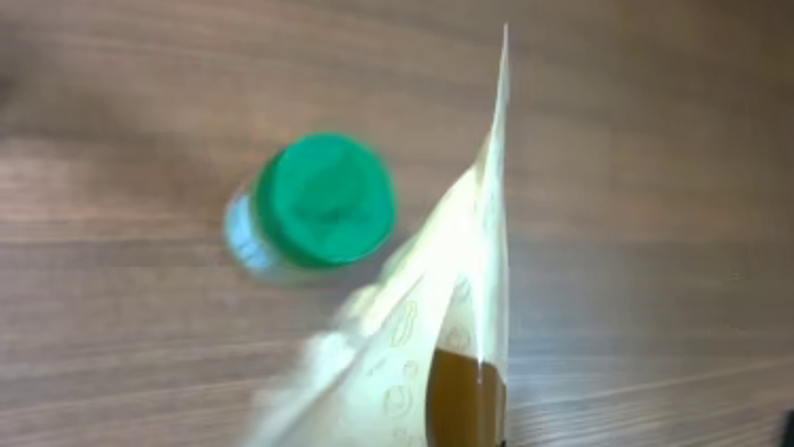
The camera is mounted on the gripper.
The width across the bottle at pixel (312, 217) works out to 6 centimetres.
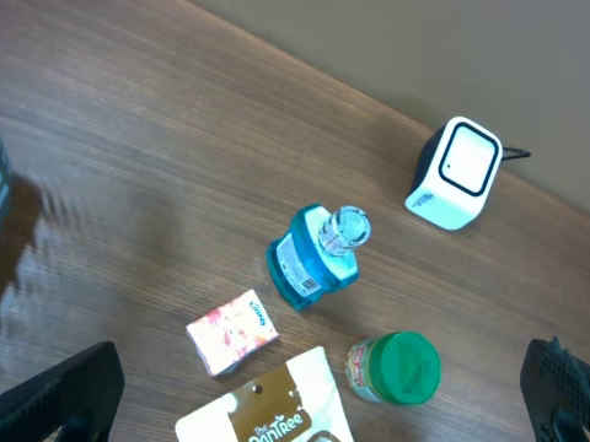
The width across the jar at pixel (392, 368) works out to 6 centimetres.
